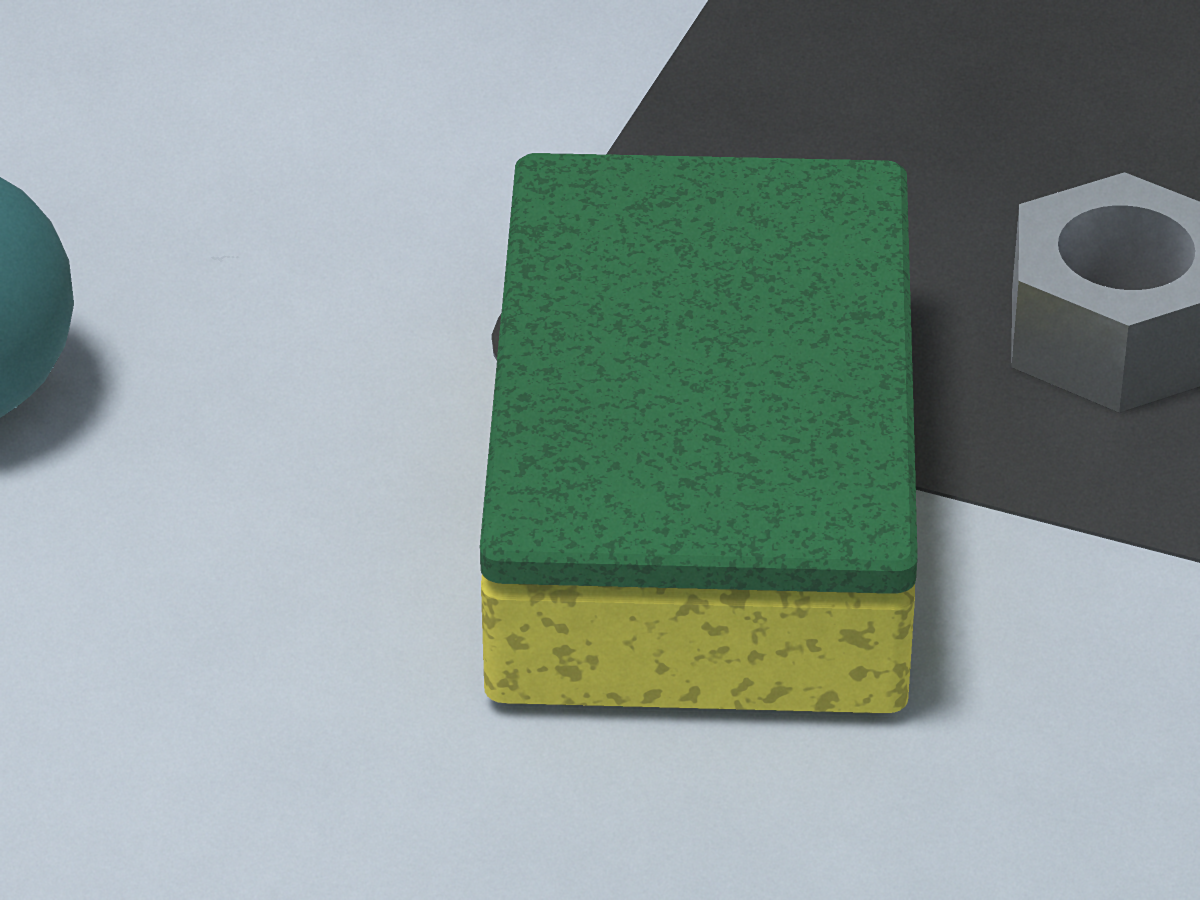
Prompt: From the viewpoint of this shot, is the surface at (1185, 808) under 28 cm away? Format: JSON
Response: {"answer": false}

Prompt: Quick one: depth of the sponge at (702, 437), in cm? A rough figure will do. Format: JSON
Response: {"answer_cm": 55}

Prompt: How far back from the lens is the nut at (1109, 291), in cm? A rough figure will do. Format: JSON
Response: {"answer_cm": 59}

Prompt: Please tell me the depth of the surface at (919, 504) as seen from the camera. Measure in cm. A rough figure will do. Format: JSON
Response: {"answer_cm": 58}

